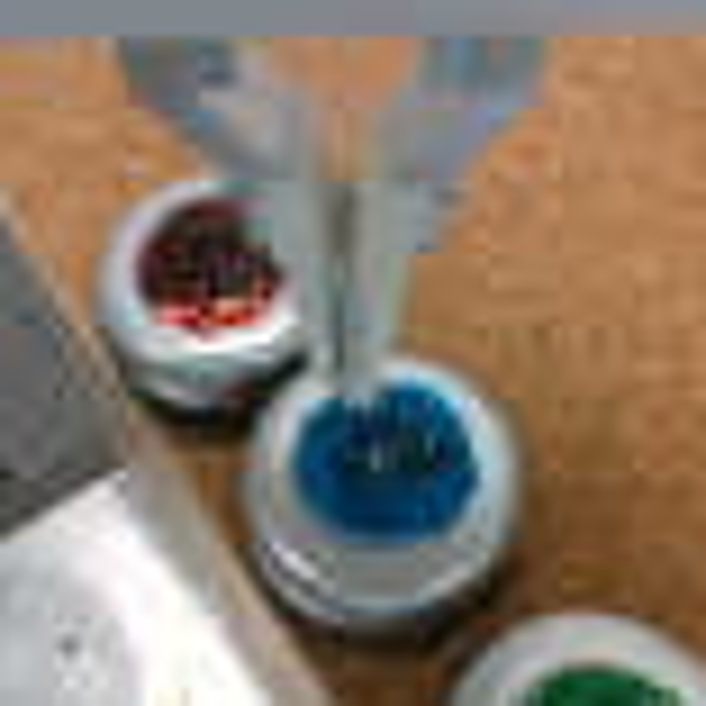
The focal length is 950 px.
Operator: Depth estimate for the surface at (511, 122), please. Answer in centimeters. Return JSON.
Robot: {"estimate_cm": 32.8}
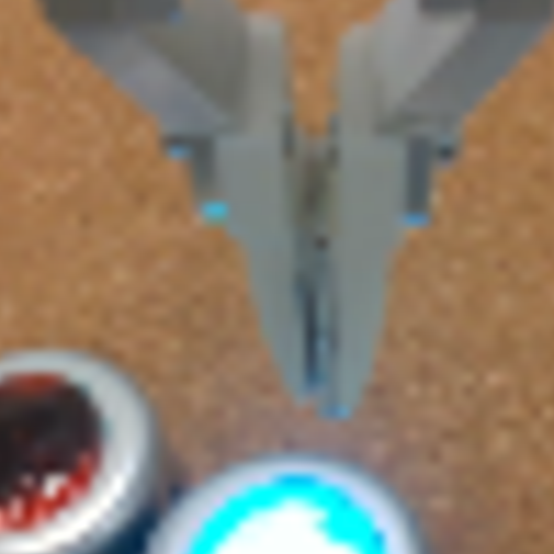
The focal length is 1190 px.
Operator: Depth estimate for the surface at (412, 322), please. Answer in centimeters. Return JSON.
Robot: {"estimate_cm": 35.0}
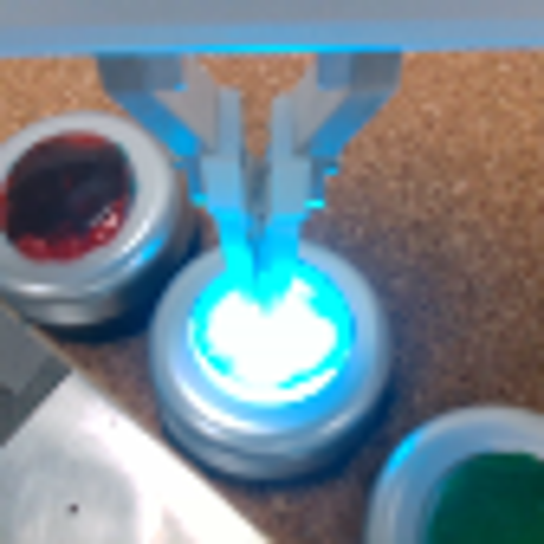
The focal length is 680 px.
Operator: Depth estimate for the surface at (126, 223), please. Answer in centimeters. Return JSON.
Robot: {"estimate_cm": 19.8}
